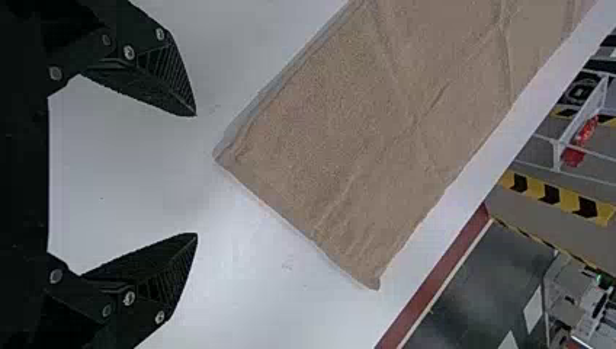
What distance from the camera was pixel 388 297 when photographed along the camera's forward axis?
0.524 m

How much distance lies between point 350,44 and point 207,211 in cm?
20.3

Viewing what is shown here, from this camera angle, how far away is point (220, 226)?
29.0 centimetres

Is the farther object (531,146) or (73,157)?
(531,146)

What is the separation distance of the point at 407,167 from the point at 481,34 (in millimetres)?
197

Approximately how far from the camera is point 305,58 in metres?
0.279

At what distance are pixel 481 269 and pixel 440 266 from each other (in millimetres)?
1021

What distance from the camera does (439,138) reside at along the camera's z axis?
43.2cm

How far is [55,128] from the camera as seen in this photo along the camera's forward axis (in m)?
0.199

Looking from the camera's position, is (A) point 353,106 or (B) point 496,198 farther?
(B) point 496,198

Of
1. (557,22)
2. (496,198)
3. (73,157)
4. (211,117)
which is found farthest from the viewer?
(496,198)

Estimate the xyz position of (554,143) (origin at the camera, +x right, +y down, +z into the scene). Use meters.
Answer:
(1.398, -0.173, 1.809)

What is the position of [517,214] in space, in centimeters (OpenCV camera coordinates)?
(159.6, 32.1, 243.4)

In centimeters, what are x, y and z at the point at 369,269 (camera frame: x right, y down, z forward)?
(8.0, 13.6, 44.4)

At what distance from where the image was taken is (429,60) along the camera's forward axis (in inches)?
14.39

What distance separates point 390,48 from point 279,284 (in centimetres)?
28.4

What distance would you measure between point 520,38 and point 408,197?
0.961ft

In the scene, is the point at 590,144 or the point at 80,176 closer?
the point at 80,176

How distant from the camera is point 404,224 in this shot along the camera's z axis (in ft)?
1.494

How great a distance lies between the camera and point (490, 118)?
1.617 ft

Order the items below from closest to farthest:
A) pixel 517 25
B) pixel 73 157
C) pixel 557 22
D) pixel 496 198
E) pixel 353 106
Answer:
pixel 73 157 < pixel 353 106 < pixel 517 25 < pixel 557 22 < pixel 496 198

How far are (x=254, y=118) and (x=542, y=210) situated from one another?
8.222 feet

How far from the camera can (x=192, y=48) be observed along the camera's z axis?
22.8 centimetres
